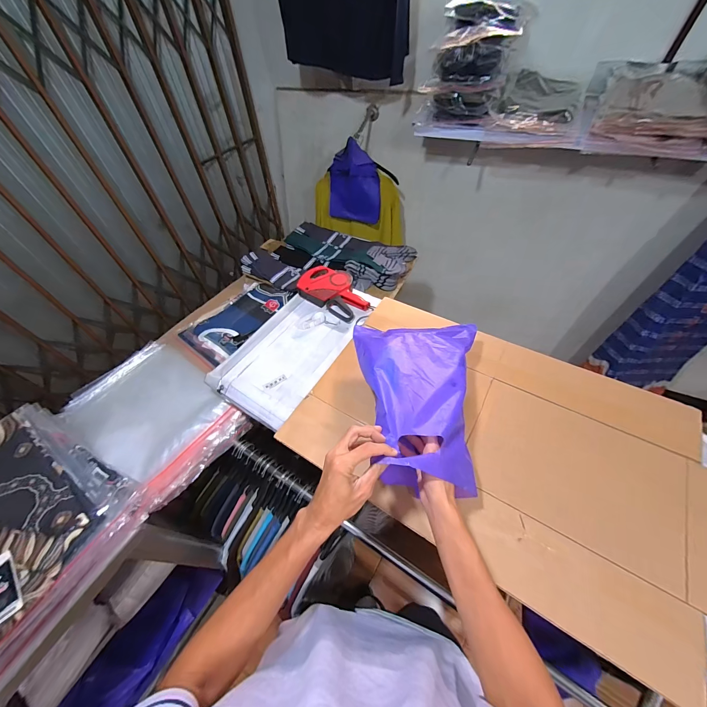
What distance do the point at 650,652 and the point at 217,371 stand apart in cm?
92.7

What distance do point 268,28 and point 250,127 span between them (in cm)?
45.2

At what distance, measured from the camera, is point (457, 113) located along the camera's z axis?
1.078 m

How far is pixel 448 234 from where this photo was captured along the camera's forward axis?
1656mm

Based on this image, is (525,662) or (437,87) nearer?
(525,662)

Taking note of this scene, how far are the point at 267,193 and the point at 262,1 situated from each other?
862 millimetres

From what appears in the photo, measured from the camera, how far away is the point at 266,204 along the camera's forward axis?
2045mm

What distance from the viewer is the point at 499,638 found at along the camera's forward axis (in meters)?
0.353

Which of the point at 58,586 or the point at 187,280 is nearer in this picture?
the point at 58,586

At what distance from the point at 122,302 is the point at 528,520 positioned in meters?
1.973

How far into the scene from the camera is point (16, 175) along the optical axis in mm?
1151

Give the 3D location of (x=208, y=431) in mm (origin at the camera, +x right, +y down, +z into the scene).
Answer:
(-362, 196, 743)

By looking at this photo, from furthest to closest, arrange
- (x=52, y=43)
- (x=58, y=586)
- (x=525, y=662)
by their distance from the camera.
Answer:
(x=52, y=43) > (x=58, y=586) > (x=525, y=662)

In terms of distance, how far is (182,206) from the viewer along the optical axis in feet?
5.334

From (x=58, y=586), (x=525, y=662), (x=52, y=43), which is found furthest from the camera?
(x=52, y=43)

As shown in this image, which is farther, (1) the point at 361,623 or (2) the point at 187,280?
(2) the point at 187,280

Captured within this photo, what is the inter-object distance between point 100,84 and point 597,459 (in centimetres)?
208.9

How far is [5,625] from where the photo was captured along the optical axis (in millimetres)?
396

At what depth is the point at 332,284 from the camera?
2.913 feet

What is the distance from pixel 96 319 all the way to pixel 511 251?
2.229m

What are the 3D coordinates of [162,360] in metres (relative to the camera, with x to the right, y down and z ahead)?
(-0.599, 0.022, 0.934)

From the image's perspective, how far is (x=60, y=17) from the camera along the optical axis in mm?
1041

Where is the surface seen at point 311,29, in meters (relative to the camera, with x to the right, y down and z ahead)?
(-0.154, -1.195, 1.096)
